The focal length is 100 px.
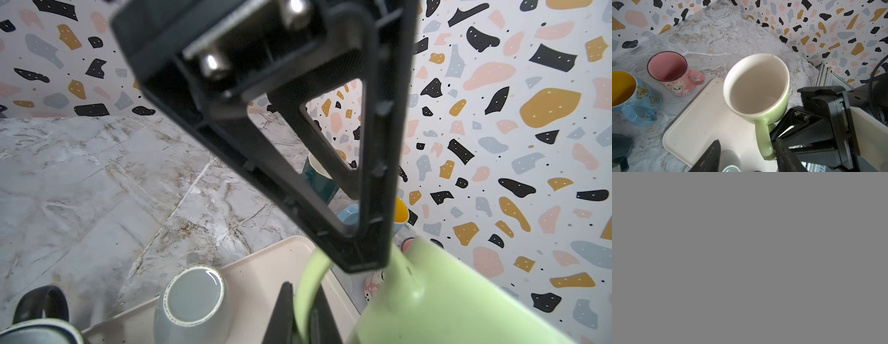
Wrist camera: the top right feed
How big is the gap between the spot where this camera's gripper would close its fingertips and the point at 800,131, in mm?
62

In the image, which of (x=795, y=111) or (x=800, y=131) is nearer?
(x=800, y=131)

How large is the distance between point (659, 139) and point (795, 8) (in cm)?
78.0

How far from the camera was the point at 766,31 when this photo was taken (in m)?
0.583

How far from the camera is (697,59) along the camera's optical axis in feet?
1.329

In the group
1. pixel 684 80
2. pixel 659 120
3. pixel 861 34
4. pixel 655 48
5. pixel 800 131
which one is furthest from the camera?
pixel 861 34

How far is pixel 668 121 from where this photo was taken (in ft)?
1.014

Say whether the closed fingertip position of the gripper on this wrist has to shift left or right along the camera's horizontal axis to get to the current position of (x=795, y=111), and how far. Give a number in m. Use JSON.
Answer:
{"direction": "right", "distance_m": 0.072}

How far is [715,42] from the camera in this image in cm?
45.7

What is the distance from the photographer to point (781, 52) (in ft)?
1.840

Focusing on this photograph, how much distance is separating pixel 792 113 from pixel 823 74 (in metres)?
0.610

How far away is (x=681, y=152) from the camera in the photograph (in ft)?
0.952

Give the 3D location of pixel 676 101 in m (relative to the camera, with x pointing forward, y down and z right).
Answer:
(0.334, 0.036, -0.247)

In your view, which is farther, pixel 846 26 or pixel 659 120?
pixel 846 26

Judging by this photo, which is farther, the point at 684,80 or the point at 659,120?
the point at 659,120

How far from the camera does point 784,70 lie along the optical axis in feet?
0.367

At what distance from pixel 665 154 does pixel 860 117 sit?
16.78 inches

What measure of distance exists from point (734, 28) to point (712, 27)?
4.48 inches

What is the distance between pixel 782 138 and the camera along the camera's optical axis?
114 mm

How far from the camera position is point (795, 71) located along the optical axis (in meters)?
0.540

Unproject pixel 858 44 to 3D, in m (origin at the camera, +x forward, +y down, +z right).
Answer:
(0.491, -0.217, 0.559)

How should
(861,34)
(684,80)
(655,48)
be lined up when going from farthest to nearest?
(861,34) > (655,48) > (684,80)

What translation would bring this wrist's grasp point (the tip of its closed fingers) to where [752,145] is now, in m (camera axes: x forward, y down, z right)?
(0.256, 0.137, 0.015)

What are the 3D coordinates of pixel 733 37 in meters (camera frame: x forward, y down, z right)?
(0.497, -0.253, -0.075)

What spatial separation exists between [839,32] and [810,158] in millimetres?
655

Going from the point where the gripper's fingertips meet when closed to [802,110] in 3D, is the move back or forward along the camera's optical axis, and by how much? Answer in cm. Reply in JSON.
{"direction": "forward", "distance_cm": 4.7}

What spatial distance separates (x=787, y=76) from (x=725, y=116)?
11.95 inches
